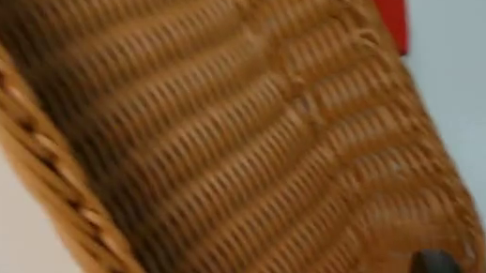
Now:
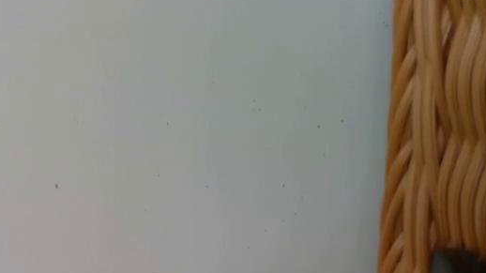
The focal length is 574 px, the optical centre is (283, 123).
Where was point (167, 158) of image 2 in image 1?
out of view
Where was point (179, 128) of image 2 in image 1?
out of view
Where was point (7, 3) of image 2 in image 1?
out of view
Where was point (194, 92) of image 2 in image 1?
out of view
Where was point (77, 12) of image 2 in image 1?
out of view
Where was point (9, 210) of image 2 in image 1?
out of view
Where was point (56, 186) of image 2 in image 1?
out of view
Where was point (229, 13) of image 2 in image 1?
out of view
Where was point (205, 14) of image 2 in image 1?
out of view
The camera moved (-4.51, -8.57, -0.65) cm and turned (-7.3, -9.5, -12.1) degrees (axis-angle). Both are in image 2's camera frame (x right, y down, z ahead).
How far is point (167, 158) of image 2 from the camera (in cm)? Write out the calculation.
In image 1: out of view, so can't triangulate
Depth ≈ 22.7 cm
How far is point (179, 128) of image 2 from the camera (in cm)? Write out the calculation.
In image 1: out of view, so can't triangulate
Depth ≈ 22.9 cm
